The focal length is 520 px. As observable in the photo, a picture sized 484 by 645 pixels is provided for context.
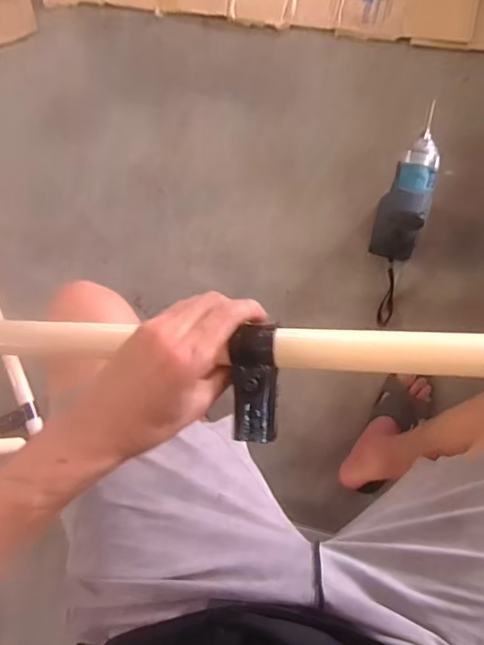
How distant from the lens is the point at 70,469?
33.1cm

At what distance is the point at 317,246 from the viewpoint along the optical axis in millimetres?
1020

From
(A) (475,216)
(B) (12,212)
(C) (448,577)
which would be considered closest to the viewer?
(C) (448,577)

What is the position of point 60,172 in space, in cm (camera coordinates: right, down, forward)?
(-36.1, -29.4, 111.1)

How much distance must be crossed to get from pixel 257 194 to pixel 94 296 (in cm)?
56.3

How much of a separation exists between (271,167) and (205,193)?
0.138m

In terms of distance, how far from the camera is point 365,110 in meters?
1.055

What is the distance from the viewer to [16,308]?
40.95 inches

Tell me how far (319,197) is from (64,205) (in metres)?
0.507

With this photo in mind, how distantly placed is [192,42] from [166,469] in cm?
96.9

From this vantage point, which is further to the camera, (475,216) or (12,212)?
(12,212)

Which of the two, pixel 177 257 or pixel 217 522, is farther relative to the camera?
pixel 177 257

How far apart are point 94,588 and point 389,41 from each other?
3.614ft

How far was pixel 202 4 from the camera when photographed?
1.152 m

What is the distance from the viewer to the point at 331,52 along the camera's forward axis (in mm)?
1106

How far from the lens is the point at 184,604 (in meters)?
0.446

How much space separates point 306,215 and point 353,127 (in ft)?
0.636

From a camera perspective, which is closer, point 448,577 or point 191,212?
point 448,577

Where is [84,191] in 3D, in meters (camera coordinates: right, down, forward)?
(-0.313, -0.257, 1.103)

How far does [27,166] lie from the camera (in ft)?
3.640

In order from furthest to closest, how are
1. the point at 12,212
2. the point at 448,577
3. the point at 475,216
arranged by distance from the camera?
the point at 12,212
the point at 475,216
the point at 448,577

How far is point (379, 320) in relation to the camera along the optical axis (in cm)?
97.5

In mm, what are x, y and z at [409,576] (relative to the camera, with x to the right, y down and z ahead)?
(157, 239, 463)
